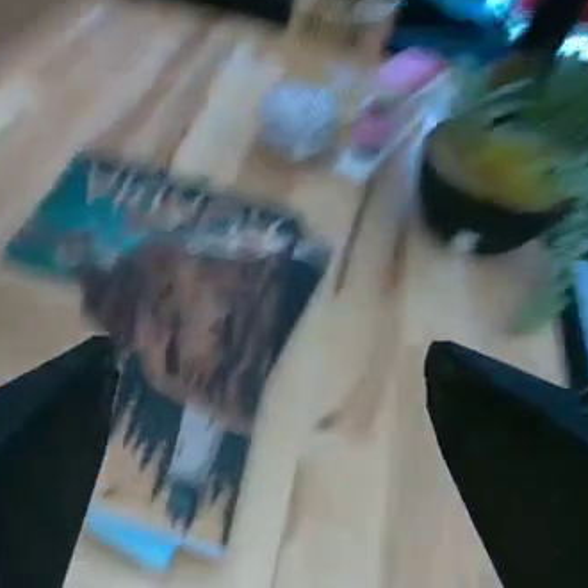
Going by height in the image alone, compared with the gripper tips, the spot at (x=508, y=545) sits lower.
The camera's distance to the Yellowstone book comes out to 34cm.
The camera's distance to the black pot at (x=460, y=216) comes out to 39cm.
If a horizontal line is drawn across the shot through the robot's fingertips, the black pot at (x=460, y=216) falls above it.
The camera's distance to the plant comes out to 37cm.
